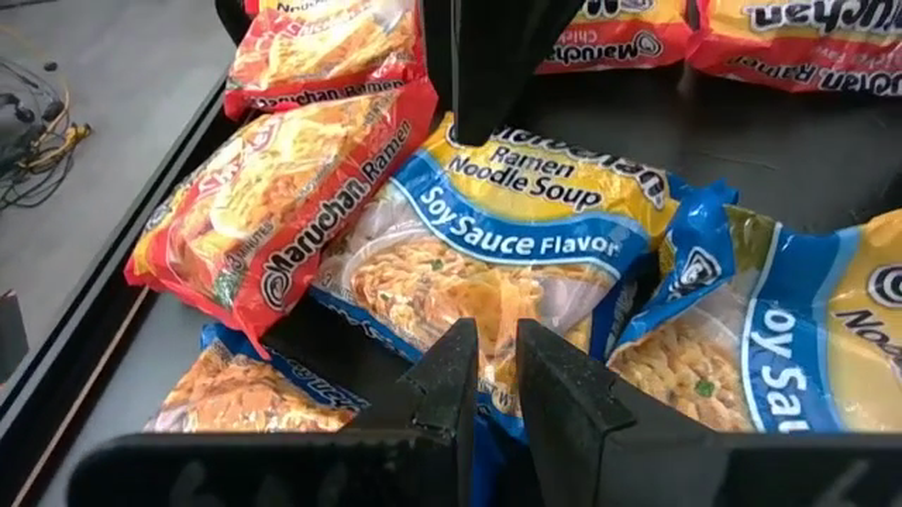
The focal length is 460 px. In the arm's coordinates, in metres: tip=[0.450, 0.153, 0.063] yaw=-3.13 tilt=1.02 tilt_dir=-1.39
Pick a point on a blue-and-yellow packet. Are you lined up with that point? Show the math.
Blue-and-yellow packet: pixel (495, 268)
Spot straight below the gripper: (510, 369)
Gap right in the image ≈ -0.004 m
Gap up in the image ≈ 0.036 m
Image right, in the arm's axes = (cos(yaw), sin(yaw)) = (cos(-3.13), sin(-3.13)) = (-1.000, -0.012)
Image up, in the arm's axes = (-sin(yaw), cos(yaw)) = (0.012, -1.000)
Move = gap right × image right + gap up × image up = -0.004 × (-1.000, -0.012) + 0.036 × (0.012, -1.000) = (0.004, -0.036) m
Goal = tip + move = (0.450, 0.153) + (0.004, -0.036) = (0.454, 0.117) m
Distance to move = √(0.004² + (-0.036)²) = 0.036 m
Lined up (within 0.02 m)? 0.036 ≥ 0.02, so no
